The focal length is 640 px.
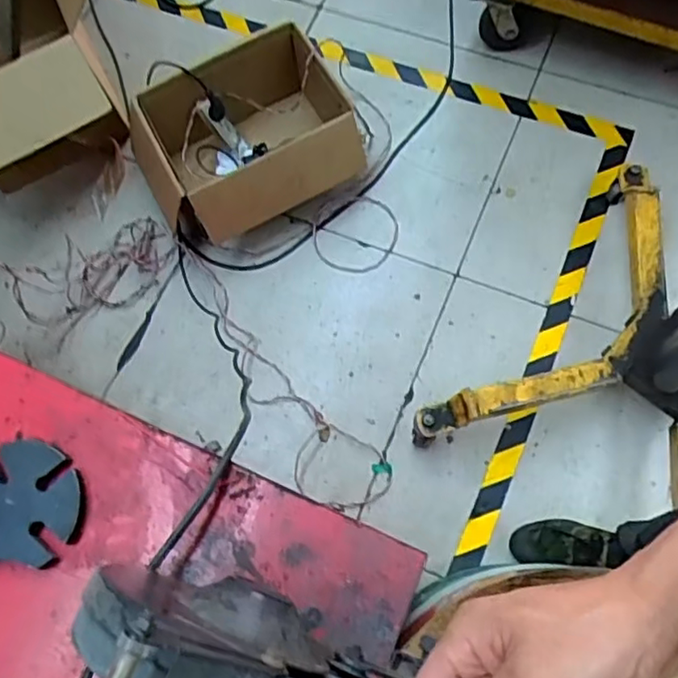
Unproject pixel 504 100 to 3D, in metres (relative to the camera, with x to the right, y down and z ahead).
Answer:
(0.383, -0.553, 1.481)

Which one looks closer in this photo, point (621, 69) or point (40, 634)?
point (40, 634)

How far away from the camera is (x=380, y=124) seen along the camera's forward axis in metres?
1.50

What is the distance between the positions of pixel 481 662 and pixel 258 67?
1329mm

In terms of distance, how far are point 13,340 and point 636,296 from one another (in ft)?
4.35

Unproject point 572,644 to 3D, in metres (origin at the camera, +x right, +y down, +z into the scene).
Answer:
(0.104, 0.136, 0.283)

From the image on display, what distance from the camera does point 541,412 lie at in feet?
4.17

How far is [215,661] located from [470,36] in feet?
5.04

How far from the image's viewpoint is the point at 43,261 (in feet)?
4.85

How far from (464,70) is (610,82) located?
1.118ft

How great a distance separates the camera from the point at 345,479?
1.27 metres

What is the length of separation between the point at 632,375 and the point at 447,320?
1.238 ft

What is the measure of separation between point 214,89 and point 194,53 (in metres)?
0.34

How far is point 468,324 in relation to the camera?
1.36 meters

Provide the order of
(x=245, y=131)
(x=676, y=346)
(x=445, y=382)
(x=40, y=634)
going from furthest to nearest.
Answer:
(x=245, y=131), (x=445, y=382), (x=676, y=346), (x=40, y=634)

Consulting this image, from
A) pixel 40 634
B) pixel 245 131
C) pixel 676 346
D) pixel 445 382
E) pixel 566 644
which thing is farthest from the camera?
pixel 245 131

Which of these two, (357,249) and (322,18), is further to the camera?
(322,18)

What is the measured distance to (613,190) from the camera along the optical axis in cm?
138.7

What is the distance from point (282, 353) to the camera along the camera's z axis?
137.1 cm

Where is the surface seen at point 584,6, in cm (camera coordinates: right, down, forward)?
(51.2, -69.3, 132.9)

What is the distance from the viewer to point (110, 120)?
1533 mm

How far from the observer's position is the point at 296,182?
1341mm

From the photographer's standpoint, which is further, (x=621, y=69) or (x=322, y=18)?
(x=322, y=18)
